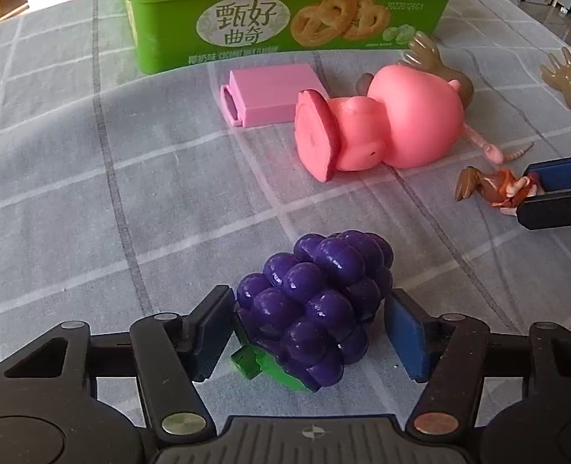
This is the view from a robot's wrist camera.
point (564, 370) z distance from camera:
79 mm.
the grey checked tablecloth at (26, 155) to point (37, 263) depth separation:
31 mm.
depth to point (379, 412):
147 mm.
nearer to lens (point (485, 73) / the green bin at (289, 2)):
The green bin at (289, 2).
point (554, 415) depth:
55 mm.
